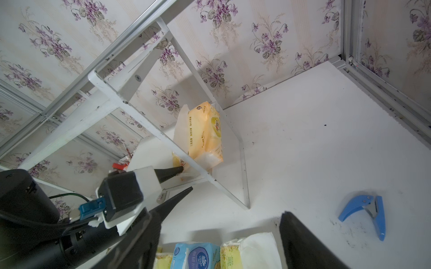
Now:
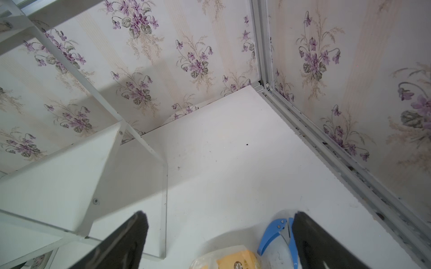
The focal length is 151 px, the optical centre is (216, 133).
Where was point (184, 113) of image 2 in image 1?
[252, 93]
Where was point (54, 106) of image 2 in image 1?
[157, 91]
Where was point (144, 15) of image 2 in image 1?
[226, 4]
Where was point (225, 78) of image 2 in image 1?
[299, 55]
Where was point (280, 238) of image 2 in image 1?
[363, 212]
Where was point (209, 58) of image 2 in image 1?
[284, 36]
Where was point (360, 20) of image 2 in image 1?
out of view
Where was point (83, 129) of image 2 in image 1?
[173, 108]
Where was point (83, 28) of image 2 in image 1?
[179, 26]
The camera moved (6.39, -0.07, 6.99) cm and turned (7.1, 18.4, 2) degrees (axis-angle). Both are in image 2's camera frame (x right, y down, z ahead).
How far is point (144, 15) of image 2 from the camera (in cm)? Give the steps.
Same point in image 1: (226, 4)
Lens distortion: small, but non-square pixels can throw off triangulation
Depth by eye ≈ 42.3 cm
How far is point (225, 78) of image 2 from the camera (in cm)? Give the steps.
Same point in image 1: (299, 55)
Lens distortion: small, but non-square pixels can throw off triangulation
Depth by eye ≈ 57.5 cm
